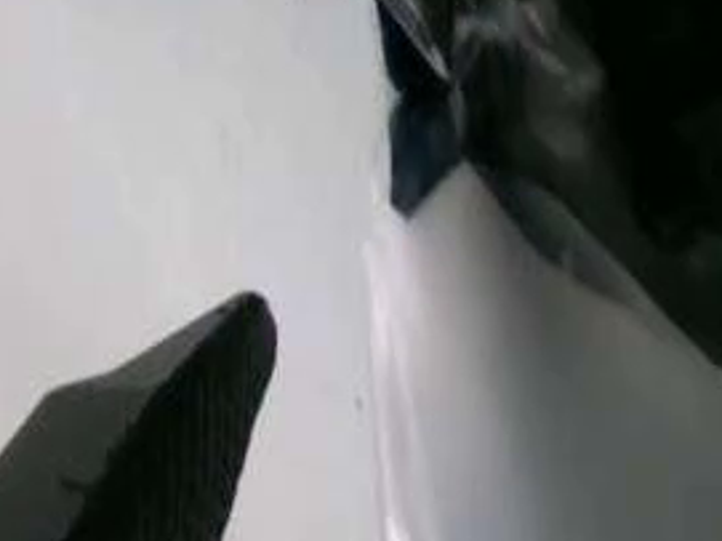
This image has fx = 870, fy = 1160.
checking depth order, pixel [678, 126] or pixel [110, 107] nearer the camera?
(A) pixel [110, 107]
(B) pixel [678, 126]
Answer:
(B)
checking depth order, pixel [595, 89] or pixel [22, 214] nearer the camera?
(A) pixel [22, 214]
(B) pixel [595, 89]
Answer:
(B)
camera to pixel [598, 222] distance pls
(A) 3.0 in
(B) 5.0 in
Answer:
(B)
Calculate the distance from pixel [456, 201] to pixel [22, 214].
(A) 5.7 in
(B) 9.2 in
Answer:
(B)
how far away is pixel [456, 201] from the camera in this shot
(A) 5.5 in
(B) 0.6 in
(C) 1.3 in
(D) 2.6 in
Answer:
(A)
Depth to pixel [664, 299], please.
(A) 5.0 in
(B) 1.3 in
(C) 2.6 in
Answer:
(A)
